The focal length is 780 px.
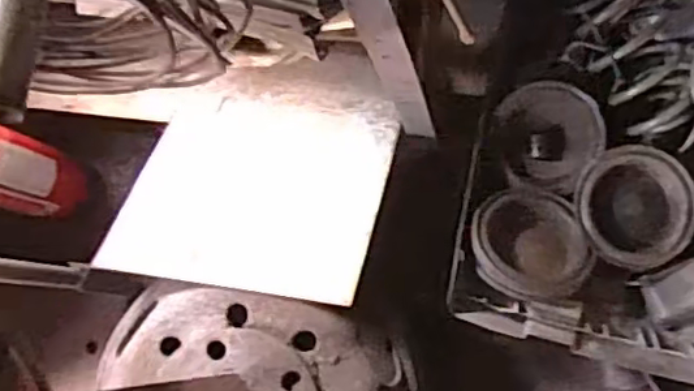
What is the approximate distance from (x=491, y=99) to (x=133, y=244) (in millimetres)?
644

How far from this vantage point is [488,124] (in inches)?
53.72

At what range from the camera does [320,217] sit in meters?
1.244

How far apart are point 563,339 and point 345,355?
355 millimetres

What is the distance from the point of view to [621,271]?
1.251 m

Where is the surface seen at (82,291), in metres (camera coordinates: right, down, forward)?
(-0.418, 0.156, 1.318)

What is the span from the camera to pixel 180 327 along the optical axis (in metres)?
1.168

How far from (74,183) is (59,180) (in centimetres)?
4.1

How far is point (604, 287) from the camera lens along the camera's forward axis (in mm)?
1255

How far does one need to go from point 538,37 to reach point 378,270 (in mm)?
508

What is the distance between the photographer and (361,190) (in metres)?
1.254

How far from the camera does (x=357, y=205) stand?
4.060ft

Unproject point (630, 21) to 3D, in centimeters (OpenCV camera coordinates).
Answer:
(47.9, -29.1, 125.9)

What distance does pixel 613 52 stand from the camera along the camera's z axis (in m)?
1.263

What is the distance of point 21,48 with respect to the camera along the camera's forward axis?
1.976 feet

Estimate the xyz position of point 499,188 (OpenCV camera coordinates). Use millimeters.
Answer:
(270, -12, 1331)

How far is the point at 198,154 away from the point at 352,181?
26.6 cm

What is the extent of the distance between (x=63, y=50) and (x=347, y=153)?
0.540 m
